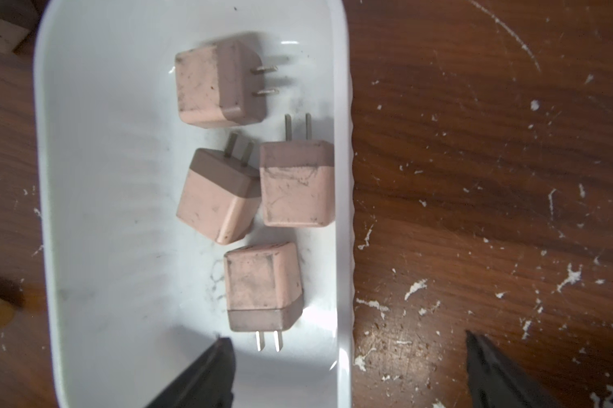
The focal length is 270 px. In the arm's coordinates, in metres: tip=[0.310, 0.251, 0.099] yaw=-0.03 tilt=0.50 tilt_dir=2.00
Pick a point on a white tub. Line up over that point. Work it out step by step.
White tub: pixel (344, 165)
Going straight down, the gripper lands at: (355, 336)
Offset right in the image: about -0.005 m
Offset up in the image: about 0.063 m
Image right, in the arm's axes = (cos(yaw), sin(yaw)) = (cos(-0.03), sin(-0.03)) = (1.000, -0.030)
Image up, in the arm's axes = (-sin(yaw), cos(yaw)) = (0.030, 1.000)
Move = offset right * image right + offset up * image up = -0.005 * (1.000, -0.030) + 0.063 * (0.030, 1.000) = (-0.003, 0.063) m
New position = tip + move = (0.310, 0.251) + (-0.003, 0.063) = (0.307, 0.314) m
Length of the move = sqrt((-0.003)^2 + 0.063^2) = 0.063 m
Lined up before moving (within 0.02 m)? 0.063 >= 0.02, so no
